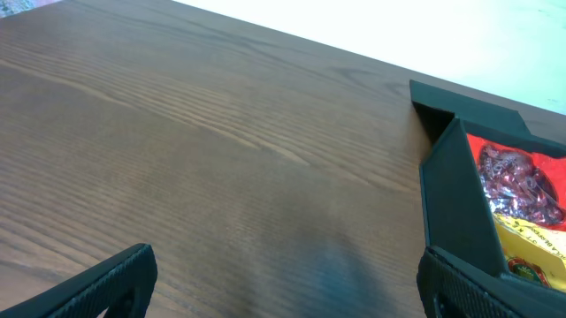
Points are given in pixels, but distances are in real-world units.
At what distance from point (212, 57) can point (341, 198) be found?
1.019ft

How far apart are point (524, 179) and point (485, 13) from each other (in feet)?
1.182

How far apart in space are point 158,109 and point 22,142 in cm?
13.2

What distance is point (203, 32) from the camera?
0.519m

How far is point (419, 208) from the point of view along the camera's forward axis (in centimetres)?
30.9

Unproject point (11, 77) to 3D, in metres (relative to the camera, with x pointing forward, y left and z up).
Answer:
(0.343, 0.330, 0.100)

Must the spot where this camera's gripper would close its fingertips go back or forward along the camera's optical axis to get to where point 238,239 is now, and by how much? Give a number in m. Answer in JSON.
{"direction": "forward", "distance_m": 0.151}

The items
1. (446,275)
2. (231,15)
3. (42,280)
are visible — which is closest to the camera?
(446,275)

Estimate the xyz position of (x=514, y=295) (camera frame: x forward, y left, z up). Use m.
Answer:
(0.062, -0.050, -0.030)

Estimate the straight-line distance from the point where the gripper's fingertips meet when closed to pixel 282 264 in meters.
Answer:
0.152

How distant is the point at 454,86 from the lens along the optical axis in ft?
1.784

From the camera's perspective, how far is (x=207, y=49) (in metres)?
0.475

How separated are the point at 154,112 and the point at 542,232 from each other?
0.398m

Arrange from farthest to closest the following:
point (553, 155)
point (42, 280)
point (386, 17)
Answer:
point (386, 17) > point (553, 155) > point (42, 280)

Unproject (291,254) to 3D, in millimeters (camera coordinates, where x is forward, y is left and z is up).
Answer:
(245, -6, -81)

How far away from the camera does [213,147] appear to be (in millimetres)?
318

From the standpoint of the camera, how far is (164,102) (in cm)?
35.9

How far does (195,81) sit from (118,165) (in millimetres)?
173

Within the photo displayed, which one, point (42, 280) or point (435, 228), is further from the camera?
point (435, 228)

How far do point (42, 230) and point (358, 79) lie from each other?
456 millimetres

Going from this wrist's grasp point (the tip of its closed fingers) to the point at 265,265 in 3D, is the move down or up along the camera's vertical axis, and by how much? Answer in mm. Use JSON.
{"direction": "down", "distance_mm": 53}

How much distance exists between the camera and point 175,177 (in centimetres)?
28.1

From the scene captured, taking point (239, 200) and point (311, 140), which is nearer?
point (239, 200)

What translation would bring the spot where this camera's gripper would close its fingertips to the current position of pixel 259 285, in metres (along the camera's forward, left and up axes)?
(0.128, 0.019, -0.065)

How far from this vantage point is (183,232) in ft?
0.796

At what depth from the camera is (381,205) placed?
0.302 m

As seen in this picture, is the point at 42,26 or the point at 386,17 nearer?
the point at 42,26
